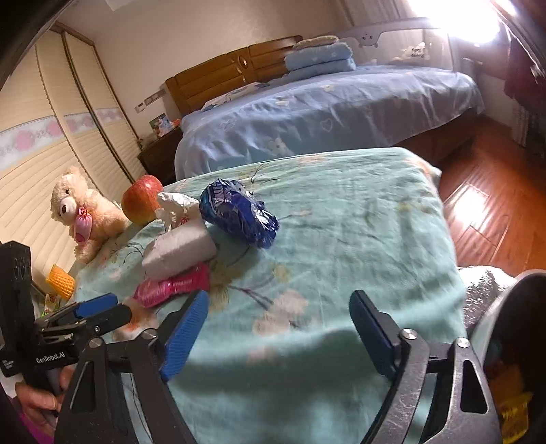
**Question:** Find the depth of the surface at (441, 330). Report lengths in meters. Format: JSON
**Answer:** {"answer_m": 0.089}

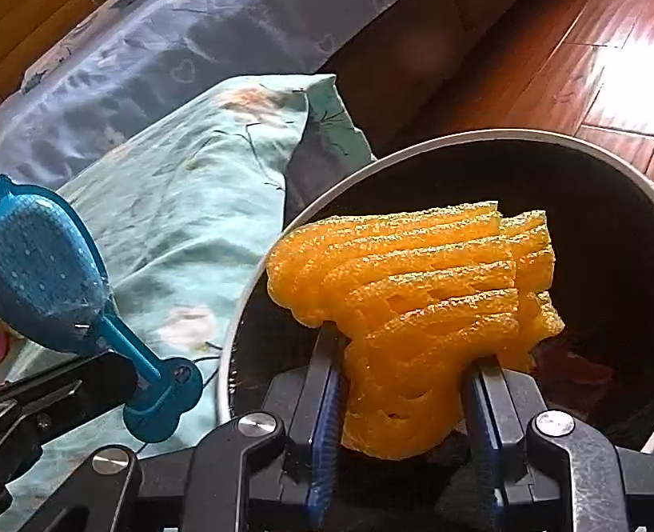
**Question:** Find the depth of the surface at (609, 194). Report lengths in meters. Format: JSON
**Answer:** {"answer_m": 0.191}

